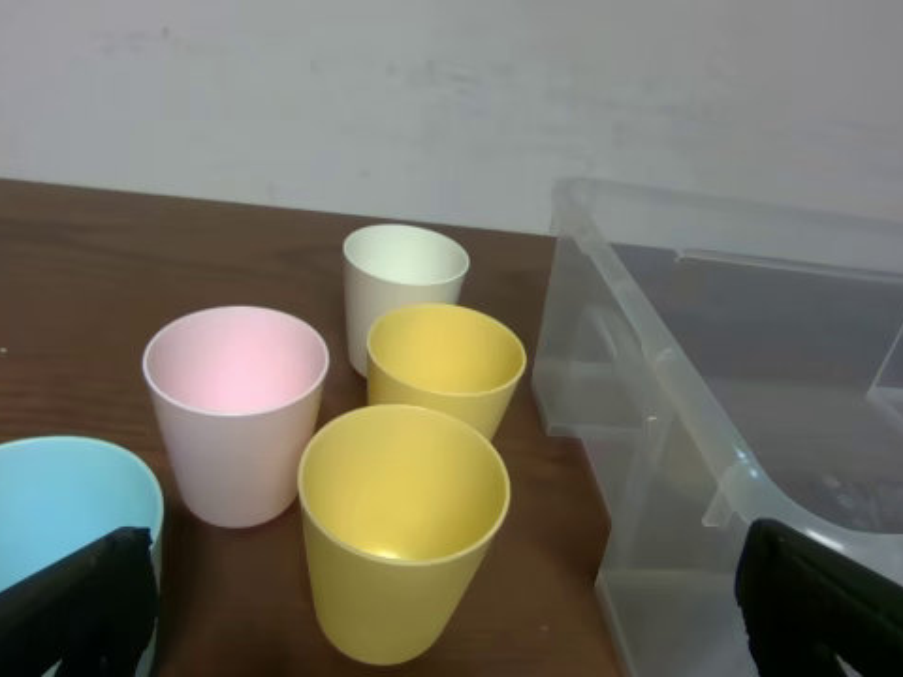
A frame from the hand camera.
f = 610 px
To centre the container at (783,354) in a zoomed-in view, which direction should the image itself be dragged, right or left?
Left
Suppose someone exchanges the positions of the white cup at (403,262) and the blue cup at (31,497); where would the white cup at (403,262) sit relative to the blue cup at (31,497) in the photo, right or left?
Left
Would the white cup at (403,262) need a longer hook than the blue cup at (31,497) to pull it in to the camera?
Yes
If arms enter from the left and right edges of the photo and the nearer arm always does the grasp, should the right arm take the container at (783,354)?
Yes
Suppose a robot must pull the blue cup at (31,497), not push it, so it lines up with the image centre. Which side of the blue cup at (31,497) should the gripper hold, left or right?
Right
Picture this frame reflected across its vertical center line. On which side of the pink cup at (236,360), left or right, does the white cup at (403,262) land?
Left
